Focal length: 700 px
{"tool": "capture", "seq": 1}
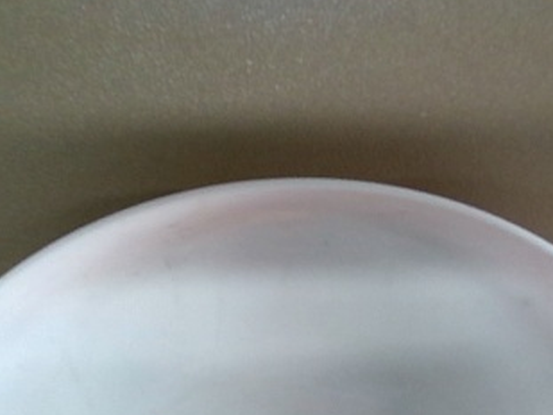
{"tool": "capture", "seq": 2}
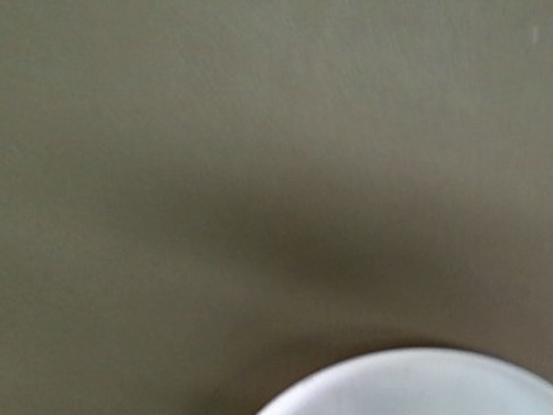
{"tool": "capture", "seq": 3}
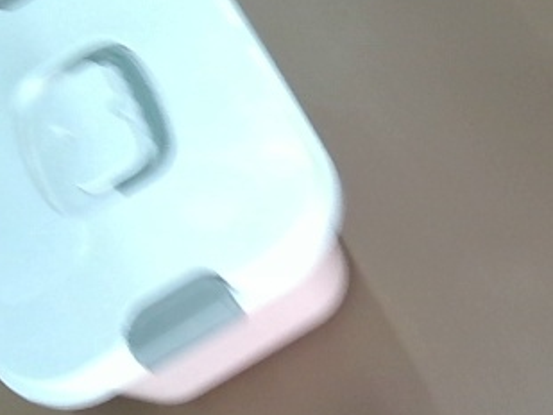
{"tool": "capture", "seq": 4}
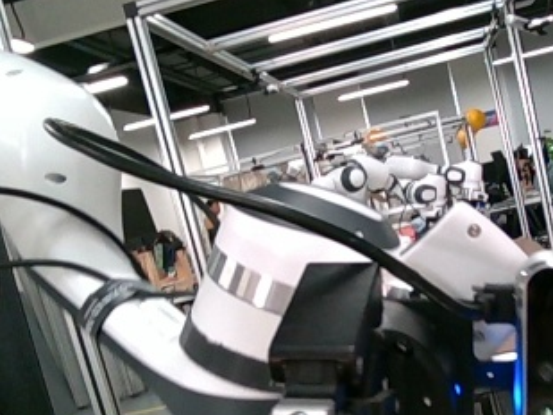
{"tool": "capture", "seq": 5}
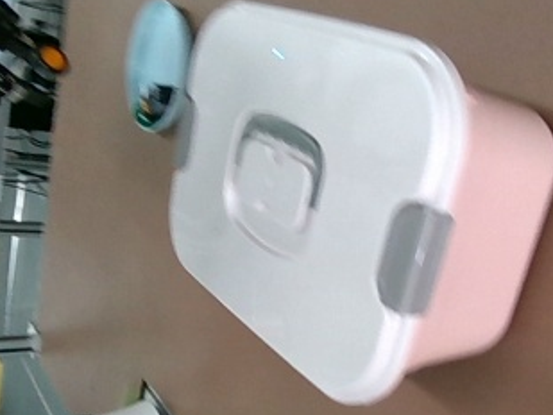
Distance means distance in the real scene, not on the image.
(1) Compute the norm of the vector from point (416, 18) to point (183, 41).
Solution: 17.5 inches
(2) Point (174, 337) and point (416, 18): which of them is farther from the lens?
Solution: point (174, 337)
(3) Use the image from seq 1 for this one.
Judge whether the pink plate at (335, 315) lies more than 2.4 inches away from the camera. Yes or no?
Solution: yes
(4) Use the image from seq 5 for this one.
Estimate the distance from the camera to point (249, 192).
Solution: 22.1 inches
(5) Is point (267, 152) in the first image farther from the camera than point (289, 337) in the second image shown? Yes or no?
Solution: no
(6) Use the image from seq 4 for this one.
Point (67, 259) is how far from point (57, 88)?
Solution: 4.8 inches
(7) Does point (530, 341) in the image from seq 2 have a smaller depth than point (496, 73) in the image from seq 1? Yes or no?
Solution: no
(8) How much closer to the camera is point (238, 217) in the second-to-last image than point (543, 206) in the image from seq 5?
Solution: 5.6 inches
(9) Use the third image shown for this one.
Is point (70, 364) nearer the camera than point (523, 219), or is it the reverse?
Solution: point (70, 364)
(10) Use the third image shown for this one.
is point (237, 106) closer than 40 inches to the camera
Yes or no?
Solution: yes
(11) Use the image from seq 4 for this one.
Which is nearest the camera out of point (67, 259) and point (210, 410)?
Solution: point (210, 410)
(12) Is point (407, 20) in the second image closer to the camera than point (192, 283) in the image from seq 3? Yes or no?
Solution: yes
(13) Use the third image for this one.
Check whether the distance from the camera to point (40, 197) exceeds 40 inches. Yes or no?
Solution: no
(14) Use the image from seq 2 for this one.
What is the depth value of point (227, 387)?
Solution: 11.3 inches
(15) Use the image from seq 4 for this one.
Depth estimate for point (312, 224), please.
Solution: 11.9 inches
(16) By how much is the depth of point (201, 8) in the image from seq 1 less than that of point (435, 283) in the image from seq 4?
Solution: 6.5 inches
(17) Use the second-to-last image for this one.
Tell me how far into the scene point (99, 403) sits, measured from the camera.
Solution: 55.7 inches
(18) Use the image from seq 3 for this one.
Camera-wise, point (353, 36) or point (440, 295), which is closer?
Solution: point (440, 295)
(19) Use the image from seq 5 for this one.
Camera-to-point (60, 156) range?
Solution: 57.3 inches
